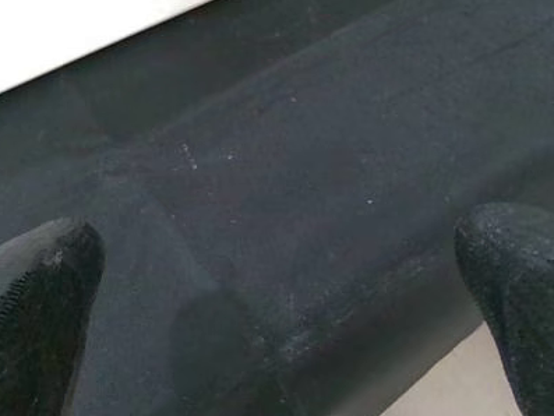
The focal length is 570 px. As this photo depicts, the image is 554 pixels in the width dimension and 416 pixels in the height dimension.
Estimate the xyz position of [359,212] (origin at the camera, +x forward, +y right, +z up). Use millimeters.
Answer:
(204, 30, -1)

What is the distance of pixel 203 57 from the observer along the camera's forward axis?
0.793ft

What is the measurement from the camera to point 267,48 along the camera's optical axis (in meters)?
0.246

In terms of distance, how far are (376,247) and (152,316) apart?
78 mm

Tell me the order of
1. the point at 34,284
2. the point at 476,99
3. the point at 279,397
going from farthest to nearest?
the point at 476,99 > the point at 279,397 > the point at 34,284

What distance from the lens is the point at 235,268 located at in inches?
7.55

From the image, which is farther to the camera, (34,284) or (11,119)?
(11,119)

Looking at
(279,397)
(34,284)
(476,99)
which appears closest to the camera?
(34,284)

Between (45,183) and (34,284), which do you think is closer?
(34,284)

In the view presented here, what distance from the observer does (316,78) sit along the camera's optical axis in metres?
0.237

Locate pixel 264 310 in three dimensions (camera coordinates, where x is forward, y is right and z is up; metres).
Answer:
(0.185, -0.004, -0.033)

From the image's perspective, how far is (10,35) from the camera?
19.9cm

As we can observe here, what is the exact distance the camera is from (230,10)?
258mm

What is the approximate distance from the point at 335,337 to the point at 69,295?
0.112 m

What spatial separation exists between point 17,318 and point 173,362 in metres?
0.109

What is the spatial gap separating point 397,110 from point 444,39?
0.050 m

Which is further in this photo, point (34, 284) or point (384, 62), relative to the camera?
point (384, 62)

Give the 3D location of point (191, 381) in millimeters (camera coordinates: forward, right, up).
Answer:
(172, -26, -52)

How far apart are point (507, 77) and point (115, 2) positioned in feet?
0.547

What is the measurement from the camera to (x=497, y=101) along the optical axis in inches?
9.21

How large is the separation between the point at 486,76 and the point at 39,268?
0.214 metres

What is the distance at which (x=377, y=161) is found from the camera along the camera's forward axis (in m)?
0.216

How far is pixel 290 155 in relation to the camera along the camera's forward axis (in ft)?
0.710
